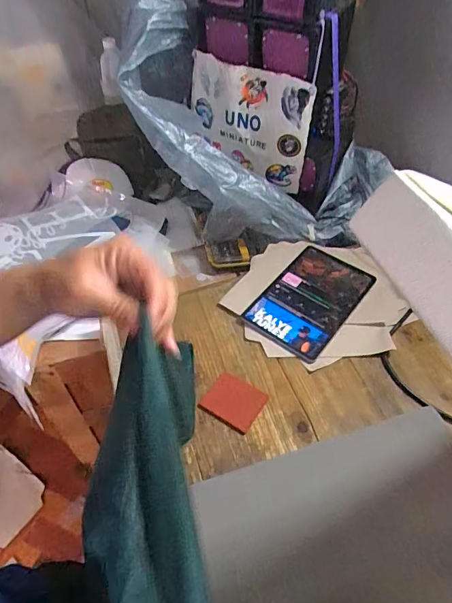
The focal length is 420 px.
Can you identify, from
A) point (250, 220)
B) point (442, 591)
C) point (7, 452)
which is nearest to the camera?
point (442, 591)

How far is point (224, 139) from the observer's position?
37.68 inches

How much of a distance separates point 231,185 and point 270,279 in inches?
8.73

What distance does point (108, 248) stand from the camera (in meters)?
0.329

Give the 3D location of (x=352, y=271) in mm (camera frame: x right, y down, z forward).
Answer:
(260, -62, 864)

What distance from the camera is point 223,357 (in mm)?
756

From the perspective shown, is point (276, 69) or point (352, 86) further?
point (352, 86)

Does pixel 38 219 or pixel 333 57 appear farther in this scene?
pixel 38 219

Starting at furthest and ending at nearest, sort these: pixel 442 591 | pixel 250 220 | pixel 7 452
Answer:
pixel 7 452 > pixel 250 220 > pixel 442 591

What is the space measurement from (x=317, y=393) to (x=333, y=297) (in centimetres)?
21.1

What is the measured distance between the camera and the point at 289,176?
0.964 m

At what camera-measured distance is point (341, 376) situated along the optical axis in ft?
2.384

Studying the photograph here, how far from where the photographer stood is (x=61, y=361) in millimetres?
876

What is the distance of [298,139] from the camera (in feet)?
2.884

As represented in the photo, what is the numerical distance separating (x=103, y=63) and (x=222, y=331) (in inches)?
34.20

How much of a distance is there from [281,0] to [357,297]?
56.3 cm

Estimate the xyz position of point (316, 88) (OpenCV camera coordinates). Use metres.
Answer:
(0.173, -0.408, 0.811)

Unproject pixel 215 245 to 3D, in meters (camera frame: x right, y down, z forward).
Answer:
(-0.025, -0.135, 1.018)

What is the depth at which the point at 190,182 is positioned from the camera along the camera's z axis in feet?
3.030

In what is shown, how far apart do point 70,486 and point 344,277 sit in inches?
44.45

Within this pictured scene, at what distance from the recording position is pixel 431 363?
720mm

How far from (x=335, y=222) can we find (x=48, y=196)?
0.752 meters
